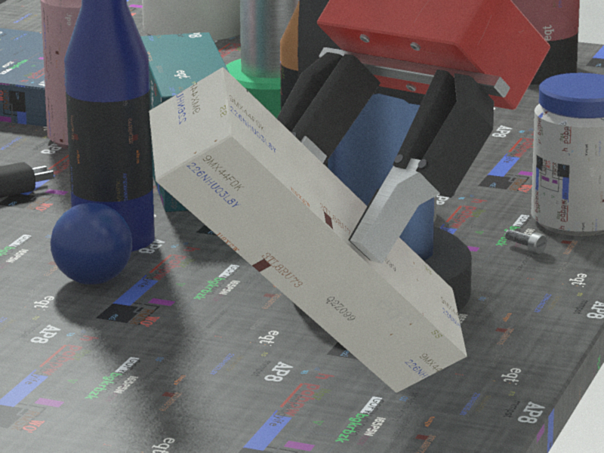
viewer distance to the spot at (x=470, y=414) = 1.34 m
the box at (x=302, y=229) distance to camera = 0.98 m
the bolt at (x=531, y=241) z-depth = 1.57 m
the ball at (x=90, y=243) depth value = 1.50 m
the spot at (x=204, y=185) vs the spot at (x=467, y=241) nearer camera = the spot at (x=204, y=185)
camera range to the spot at (x=127, y=427) = 1.33 m
viewer distance to the spot at (x=371, y=5) = 1.04 m
range to the spot at (x=560, y=442) = 3.31 m
